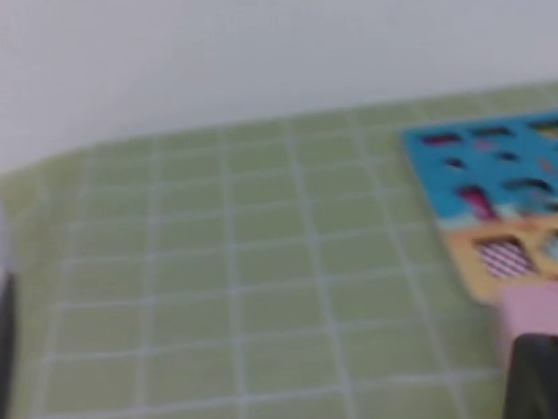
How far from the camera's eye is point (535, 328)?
14.10 inches

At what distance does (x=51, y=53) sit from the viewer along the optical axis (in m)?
0.559

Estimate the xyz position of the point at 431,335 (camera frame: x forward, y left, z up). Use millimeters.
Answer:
(415, -76, -63)

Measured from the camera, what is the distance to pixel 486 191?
0.483 m

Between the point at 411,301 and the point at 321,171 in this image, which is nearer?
the point at 411,301

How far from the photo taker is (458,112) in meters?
0.589

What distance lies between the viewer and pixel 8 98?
1.876 ft

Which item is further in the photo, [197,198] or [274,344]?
[197,198]

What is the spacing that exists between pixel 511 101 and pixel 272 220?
20.7cm

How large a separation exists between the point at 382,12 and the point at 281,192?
6.01 inches

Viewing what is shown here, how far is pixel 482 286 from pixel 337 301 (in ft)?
0.256

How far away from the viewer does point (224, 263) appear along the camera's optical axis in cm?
48.3

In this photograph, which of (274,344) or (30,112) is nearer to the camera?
(274,344)

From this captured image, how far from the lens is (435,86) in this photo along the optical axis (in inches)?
24.17

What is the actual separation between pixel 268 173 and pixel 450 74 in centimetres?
16.1

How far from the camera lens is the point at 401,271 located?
459mm

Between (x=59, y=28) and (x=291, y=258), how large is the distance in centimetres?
22.9

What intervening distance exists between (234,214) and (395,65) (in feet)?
0.575

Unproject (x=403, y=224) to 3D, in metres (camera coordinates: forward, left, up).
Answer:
(0.497, -0.075, -0.009)

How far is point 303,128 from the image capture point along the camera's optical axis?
24.21 inches

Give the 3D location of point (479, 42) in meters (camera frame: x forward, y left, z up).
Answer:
(0.600, -0.147, 0.123)
